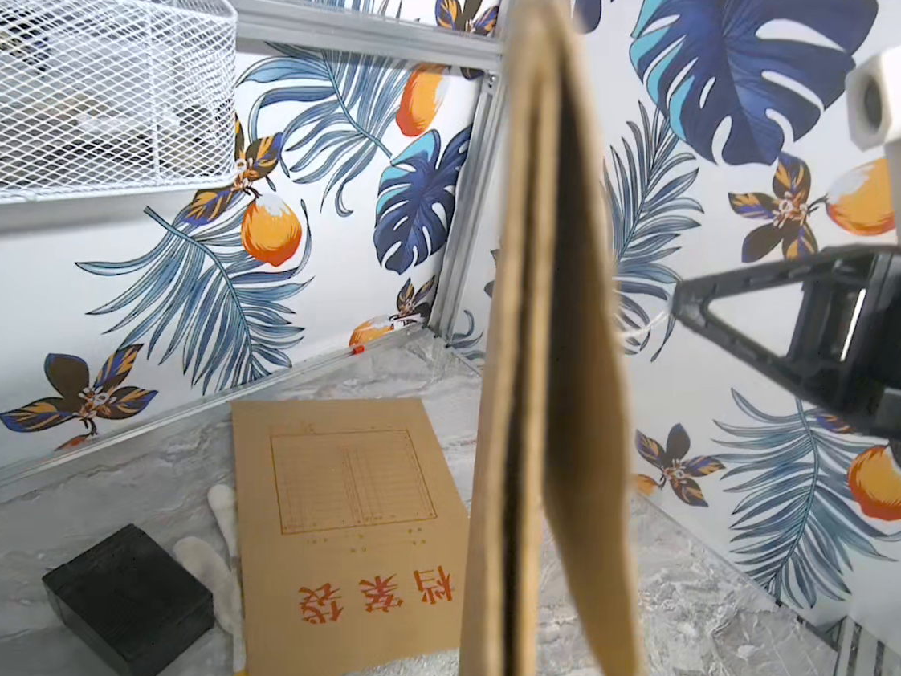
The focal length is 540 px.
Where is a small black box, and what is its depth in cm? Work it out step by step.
Position in the image: (128, 597)
Opposite edges: (83, 553), (181, 651)
Size in the image = sqrt((181 - 83)^2 + (651 - 553)^2) = 139 px
Actual size ≈ 10.9 cm
Depth = focal length * actual size / size in the image = 540 * 10.9 / 139 = 42.3 cm
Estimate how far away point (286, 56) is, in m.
0.52
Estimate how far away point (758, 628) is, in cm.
64.4
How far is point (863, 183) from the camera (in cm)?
55.4
